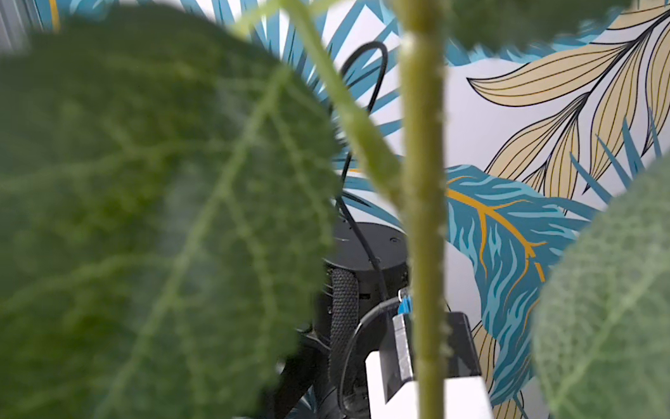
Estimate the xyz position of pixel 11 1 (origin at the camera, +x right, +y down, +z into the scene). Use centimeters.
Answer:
(-35.2, -21.4, 59.2)

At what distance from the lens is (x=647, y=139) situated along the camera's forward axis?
1.896 feet

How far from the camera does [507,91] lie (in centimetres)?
57.6

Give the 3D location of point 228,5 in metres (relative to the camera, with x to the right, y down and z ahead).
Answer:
(-0.121, -0.231, 0.585)

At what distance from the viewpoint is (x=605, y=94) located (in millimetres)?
565

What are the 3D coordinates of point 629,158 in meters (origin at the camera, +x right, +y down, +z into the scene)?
(0.454, -0.077, 0.588)

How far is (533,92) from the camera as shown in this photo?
57.3cm

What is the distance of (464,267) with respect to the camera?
2.172 feet

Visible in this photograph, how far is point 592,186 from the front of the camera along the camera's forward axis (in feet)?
1.986

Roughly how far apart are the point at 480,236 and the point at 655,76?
13.24 inches

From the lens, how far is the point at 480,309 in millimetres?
682

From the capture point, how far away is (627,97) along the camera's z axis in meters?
0.562

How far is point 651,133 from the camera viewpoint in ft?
1.886

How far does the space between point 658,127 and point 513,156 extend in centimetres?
23.1
